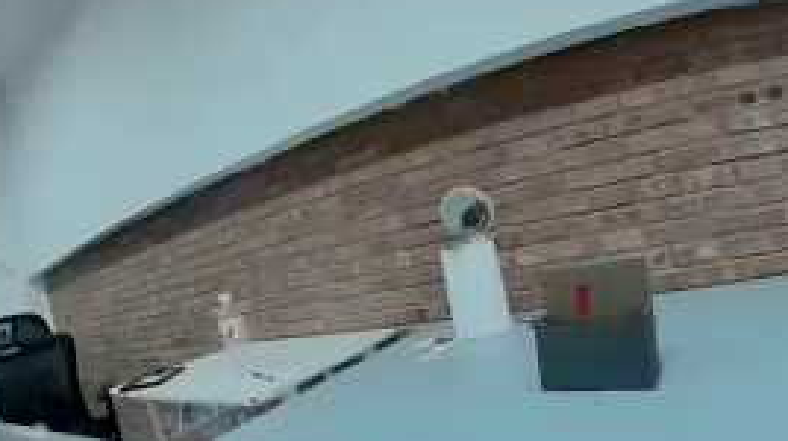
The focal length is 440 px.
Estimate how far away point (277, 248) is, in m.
1.54
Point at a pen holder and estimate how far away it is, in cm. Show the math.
Location: (601, 327)
Opposite edges: (537, 335), (654, 321)
Span in the image = sqrt((654 - 537)**2 + (335 - 321)**2) = 118 px
Actual span ~ 14.9 cm
Depth = focal length * actual span / span in the image = 440 * 14.9 / 118 = 55.6 cm
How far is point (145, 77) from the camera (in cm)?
157.7
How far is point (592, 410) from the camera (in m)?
0.49
